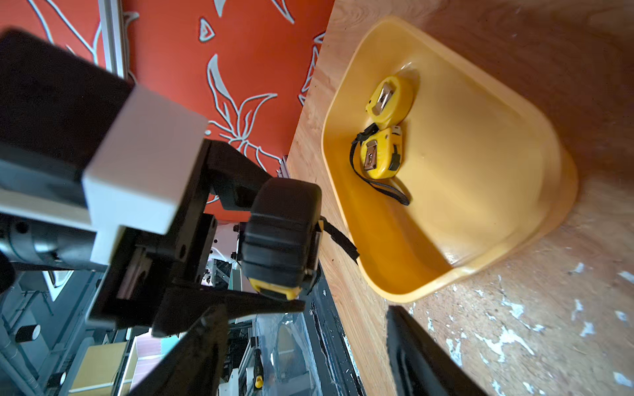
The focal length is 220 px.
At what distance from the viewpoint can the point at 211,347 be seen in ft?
0.233

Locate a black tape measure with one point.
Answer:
(280, 236)

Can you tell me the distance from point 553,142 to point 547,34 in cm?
11.6

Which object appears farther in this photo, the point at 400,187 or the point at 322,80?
the point at 322,80

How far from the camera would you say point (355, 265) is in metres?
0.325

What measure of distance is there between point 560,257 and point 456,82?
15.6cm

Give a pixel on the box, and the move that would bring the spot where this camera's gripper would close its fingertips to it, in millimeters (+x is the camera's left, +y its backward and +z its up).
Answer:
(480, 172), offset (-143, -91, 67)

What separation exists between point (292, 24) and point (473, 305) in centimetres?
61.5

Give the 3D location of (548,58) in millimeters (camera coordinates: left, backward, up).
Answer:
(-168, -155, 88)

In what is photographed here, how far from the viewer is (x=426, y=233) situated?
0.735 ft

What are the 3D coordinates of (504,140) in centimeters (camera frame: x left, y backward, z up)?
(-15.2, -17.3, 3.9)

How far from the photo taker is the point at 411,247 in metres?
0.233

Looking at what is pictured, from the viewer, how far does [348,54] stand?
41.1 cm

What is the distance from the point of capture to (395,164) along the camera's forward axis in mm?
251

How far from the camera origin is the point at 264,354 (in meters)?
0.669

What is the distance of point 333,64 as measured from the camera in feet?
1.515

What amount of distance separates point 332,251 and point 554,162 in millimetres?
312

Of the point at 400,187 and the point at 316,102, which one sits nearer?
the point at 400,187

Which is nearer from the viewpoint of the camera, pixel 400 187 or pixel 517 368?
pixel 517 368
